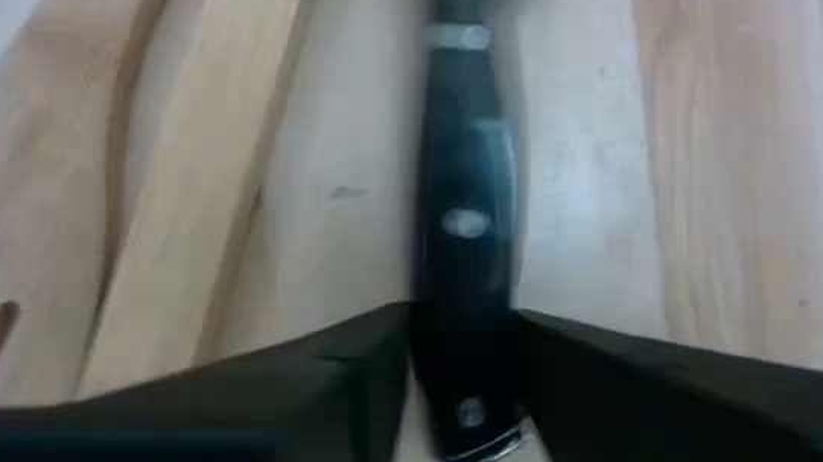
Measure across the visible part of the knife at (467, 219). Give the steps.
Physical span: about 1.9 cm
Endpoints: (418, 221), (517, 219)
Apparent span = sqrt((517 - 418)^2 + (221 - 219)^2) = 99 px
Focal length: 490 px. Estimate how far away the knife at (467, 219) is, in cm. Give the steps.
Distance = focal length * physical span / apparent span = 490 * 1.9 / 99 = 9.4 cm
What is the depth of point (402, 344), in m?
0.084
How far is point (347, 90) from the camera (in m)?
0.095
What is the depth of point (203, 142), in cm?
9.0
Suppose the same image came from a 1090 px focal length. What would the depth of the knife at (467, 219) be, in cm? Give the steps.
Distance = focal length * physical span / apparent span = 1090 * 1.9 / 99 = 20.9 cm
